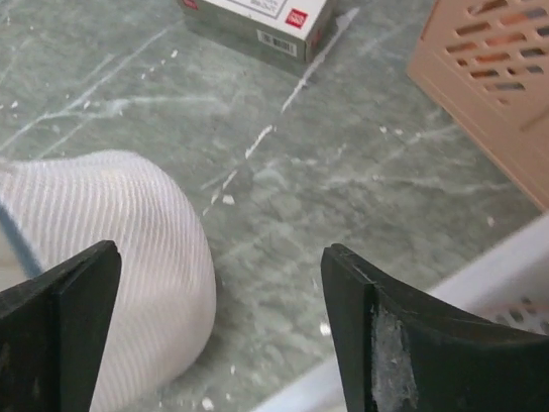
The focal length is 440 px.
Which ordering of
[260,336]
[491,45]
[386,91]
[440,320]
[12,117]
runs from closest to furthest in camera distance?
[440,320] → [491,45] → [260,336] → [386,91] → [12,117]

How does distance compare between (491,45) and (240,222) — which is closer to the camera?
(491,45)

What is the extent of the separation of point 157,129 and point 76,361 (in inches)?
9.93

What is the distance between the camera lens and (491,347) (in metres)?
0.05

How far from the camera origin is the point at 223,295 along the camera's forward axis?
0.31 m

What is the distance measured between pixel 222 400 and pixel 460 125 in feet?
0.81

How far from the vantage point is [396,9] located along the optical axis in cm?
33.4

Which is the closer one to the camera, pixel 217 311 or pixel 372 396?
pixel 372 396

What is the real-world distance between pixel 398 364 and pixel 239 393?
9.48 inches

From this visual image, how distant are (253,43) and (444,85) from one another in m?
0.14

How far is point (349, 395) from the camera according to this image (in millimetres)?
116

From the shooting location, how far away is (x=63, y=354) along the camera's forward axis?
9.7 centimetres

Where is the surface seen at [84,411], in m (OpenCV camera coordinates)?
(-0.051, 0.054, 0.112)

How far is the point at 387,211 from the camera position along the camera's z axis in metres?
0.31

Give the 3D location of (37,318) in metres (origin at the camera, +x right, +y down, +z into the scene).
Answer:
(-0.048, 0.023, 0.085)

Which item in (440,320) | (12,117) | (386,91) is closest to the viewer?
(440,320)

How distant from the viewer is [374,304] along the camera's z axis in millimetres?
95

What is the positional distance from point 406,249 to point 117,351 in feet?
0.64

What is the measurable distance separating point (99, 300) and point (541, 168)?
25.9 cm

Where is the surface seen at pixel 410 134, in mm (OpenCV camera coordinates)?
(95, -50, 316)

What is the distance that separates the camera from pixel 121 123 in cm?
33.8

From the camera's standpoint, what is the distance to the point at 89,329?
11.5cm

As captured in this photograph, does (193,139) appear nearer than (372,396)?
No
